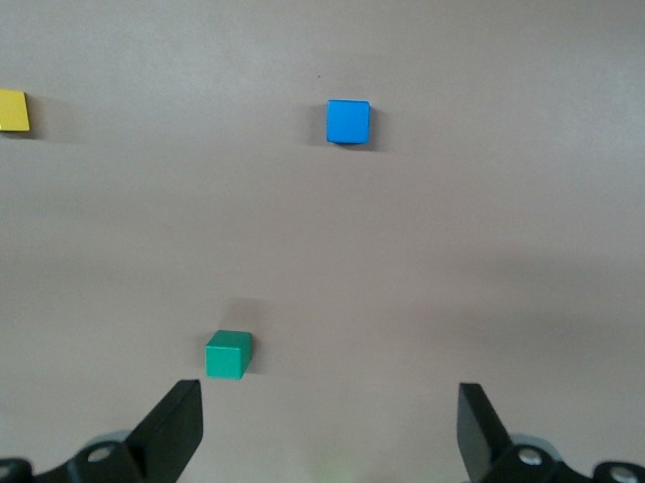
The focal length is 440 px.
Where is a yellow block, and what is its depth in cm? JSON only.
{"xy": [14, 108], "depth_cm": 55.4}
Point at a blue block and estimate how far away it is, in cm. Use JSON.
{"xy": [350, 117], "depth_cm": 52.1}
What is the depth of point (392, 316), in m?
0.631
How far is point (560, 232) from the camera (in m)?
0.599
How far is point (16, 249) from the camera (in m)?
0.617
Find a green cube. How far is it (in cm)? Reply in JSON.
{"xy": [229, 350], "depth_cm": 59.1}
